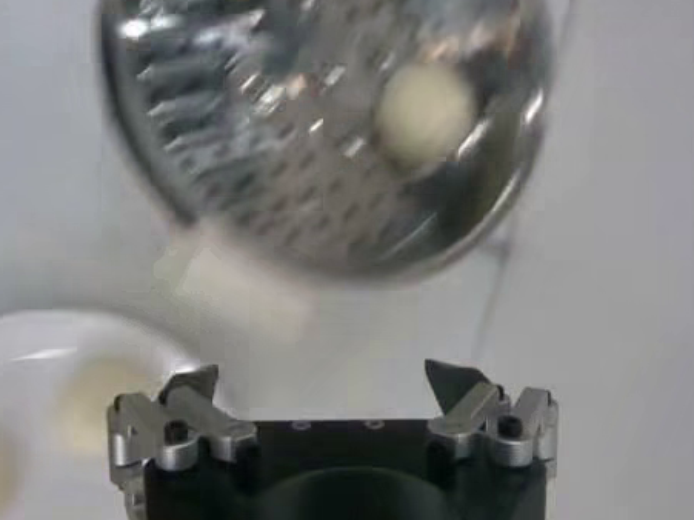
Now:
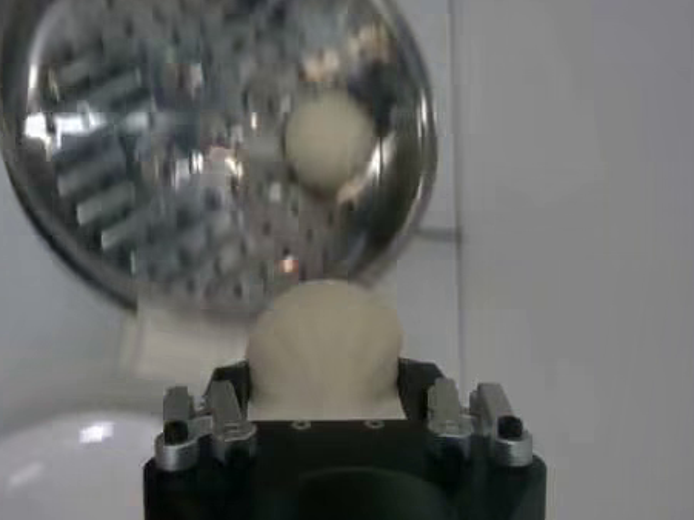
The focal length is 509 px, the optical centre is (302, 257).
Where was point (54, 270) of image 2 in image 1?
[103, 161]
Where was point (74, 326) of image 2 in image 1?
[107, 224]
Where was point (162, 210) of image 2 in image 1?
[239, 130]
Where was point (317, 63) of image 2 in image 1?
[432, 31]
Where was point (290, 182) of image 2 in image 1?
[372, 142]
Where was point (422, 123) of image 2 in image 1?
[529, 122]
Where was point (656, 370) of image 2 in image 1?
[677, 442]
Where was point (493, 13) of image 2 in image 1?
[613, 36]
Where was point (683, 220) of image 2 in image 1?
out of view
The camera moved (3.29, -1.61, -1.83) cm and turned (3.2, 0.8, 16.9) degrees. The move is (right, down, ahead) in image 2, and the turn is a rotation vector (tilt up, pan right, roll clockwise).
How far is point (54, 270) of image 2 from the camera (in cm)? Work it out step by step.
Match in image 1: (103, 161)
Lens distortion: small
Corrected for the turn = (103, 161) rotated by (-3.2, -0.8, -16.9) degrees = (81, 252)
Parallax in x = 81 − 54 = 27 px
Pixels from centre = 81 − 302 = -221 px
Depth = (focal length × move right − pixels from centre × move ahead) ÷ parallax = (509 × 3.29 − (-221) × (-1.83)) ÷ 27 = (1674.61 − 404.43) ÷ 27 = 1270.18 ÷ 27 = 47.0 cm
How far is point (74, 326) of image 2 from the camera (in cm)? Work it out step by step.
Match in image 1: (107, 224)
Lens distortion: small
Corrected for the turn = (107, 224) rotated by (-3.2, -0.8, -16.9) degrees = (102, 311)
Parallax in x = 102 − 74 = 28 px
Pixels from centre = 102 − 302 = -200 px
Depth = (focal length × move right − pixels from centre × move ahead) ÷ parallax = (509 × 3.29 − (-200) × (-1.83)) ÷ 28 = (1674.61 − 366) ÷ 28 = 1308.61 ÷ 28 = 46.7 cm
